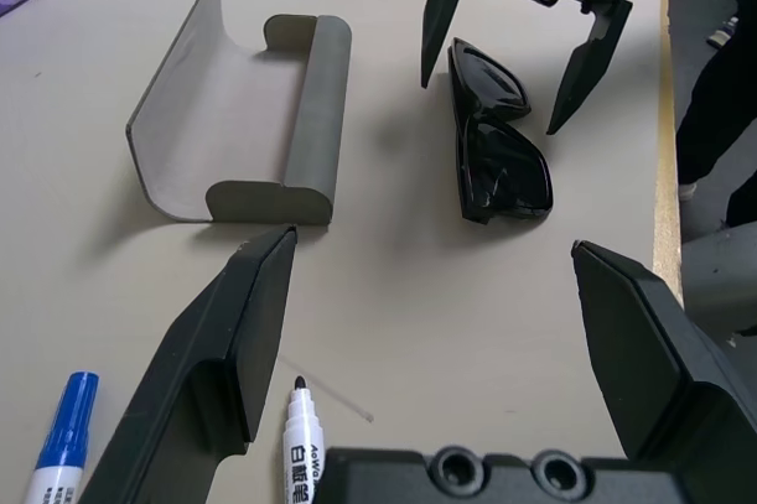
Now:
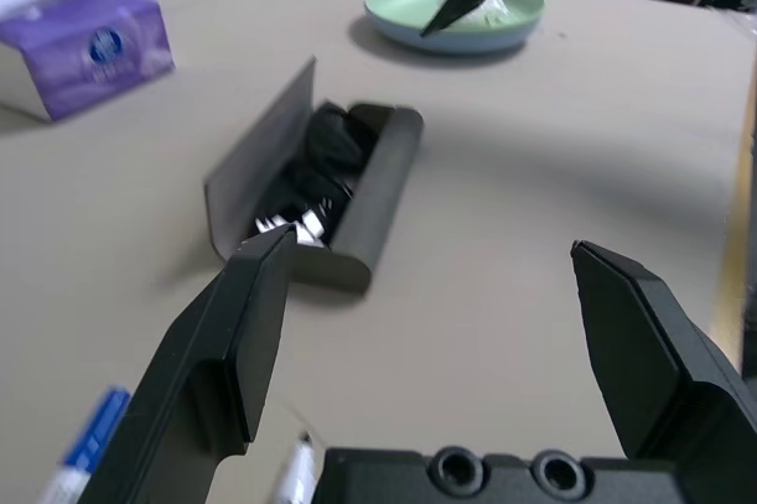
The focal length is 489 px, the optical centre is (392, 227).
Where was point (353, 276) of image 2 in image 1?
[312, 210]
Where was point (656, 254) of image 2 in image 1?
[600, 143]
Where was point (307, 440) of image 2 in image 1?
[304, 386]
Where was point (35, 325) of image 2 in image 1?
out of view
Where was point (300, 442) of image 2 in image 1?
[297, 389]
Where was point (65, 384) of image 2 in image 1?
[14, 378]
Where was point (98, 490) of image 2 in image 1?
on the gripper
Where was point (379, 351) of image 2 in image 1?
[354, 280]
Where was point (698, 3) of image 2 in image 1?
out of view
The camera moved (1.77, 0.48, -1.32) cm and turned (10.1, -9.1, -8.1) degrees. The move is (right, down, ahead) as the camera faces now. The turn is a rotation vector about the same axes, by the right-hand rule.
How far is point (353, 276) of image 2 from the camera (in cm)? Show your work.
Same point in image 1: (312, 210)
Lens distortion: small
Corrected for the turn = (312, 210) rotated by (-10.1, 9.1, 8.1) degrees = (387, 291)
Disparity in x = 387 − 353 = 34 px
Pixels from centre = 387 − 392 = -5 px
Depth = (focal length × move right − pixels from centre × move ahead) / disparity = (489 × 1.77 − (-5) × (-1.32)) / 34 = (865.53 − 6.6) / 34 = 858.93 / 34 = 25.3 cm
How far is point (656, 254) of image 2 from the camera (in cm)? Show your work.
Same point in image 1: (600, 143)
Lens distortion: small
Corrected for the turn = (600, 143) rotated by (-10.1, 9.1, 8.1) degrees = (701, 265)
Disparity in x = 701 − 656 = 45 px
Pixels from centre = 701 − 392 = 309 px
Depth = (focal length × move right − pixels from centre × move ahead) / disparity = (489 × 1.77 − 309 × (-1.32)) / 45 = (865.53 − (-407.88)) / 45 = 1273.41 / 45 = 28.3 cm
